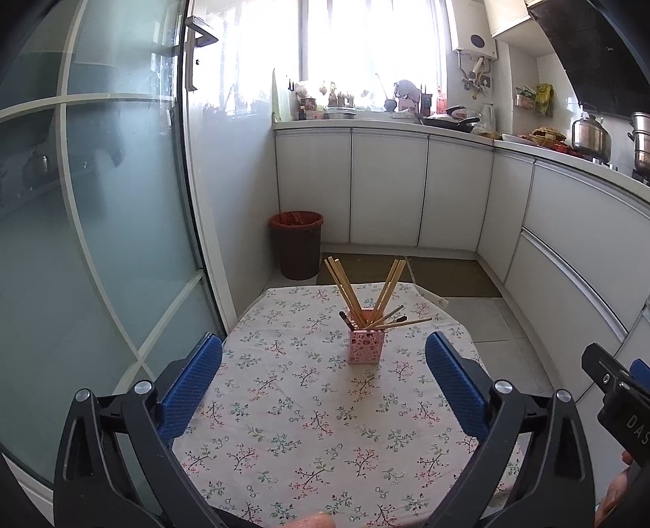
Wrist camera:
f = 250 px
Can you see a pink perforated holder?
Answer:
yes
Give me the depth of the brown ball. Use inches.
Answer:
not in frame
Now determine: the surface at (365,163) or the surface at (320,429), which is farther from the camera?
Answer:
the surface at (365,163)
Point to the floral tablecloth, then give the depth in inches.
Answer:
(317,414), 16.0 inches
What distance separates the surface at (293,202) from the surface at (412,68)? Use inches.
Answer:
about 55.8 inches
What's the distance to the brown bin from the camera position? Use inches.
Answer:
about 46.4 inches
